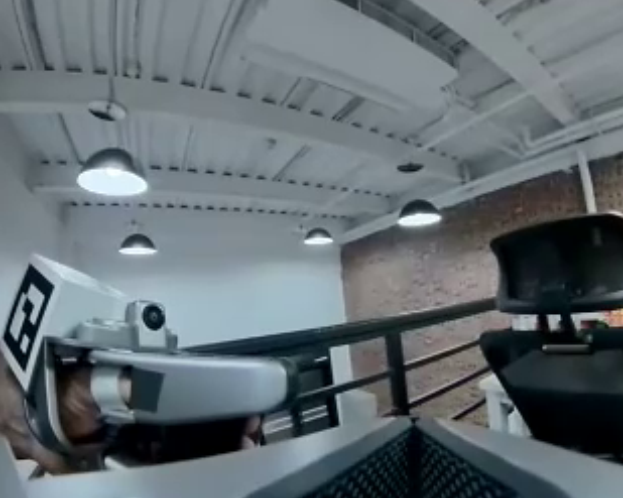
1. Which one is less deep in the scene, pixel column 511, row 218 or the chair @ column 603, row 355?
The chair @ column 603, row 355.
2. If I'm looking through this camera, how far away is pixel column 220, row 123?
Approx. 2.89 m.
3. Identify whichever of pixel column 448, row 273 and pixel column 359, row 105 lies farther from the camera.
Pixel column 448, row 273.
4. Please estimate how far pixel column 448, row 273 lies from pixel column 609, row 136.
Approx. 3.12 m.
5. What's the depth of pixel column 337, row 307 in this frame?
Approx. 7.17 m.
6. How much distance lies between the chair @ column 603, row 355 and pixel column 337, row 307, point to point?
Approx. 6.90 m.
